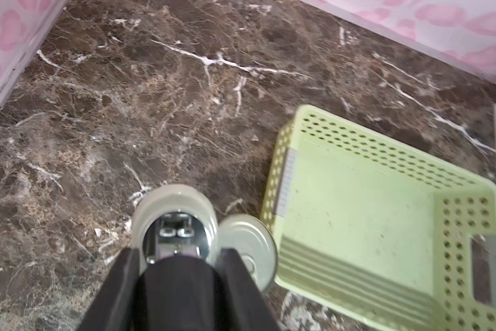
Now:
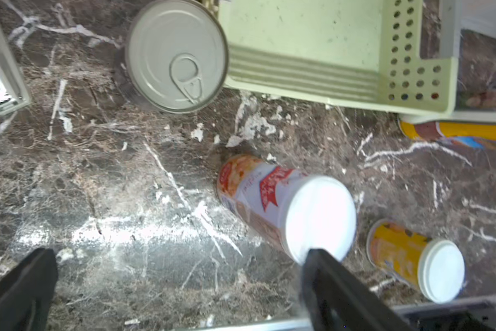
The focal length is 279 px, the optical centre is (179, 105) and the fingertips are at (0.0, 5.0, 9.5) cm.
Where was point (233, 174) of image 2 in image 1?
out of view
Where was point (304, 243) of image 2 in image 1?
out of view
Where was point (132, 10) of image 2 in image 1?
[212, 194]
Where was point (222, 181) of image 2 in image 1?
out of view
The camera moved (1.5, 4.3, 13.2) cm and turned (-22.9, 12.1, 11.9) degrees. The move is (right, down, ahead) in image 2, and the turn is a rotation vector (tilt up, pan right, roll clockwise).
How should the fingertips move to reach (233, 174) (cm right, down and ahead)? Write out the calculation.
In image 1: out of view, so can't triangulate
Depth ≈ 28.4 cm
Right of the camera ≈ 5.5 cm
Down from the camera ≈ 6.6 cm
Offset = (right, down, depth) - fingertips = (5.5, 6.6, 28.4) - (0.0, 5.0, 9.5) = (5.5, 1.6, 18.9) cm
Between the fingers? no
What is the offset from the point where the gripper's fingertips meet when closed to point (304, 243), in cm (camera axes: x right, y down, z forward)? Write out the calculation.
In image 1: out of view, so can't triangulate
Depth ≈ 20.1 cm
Right of the camera ≈ 9.0 cm
Down from the camera ≈ 9.4 cm
Offset = (right, down, depth) - fingertips = (9.0, 9.4, 20.1) - (0.0, 5.0, 9.5) = (9.0, 4.4, 10.6) cm
Between the fingers? no
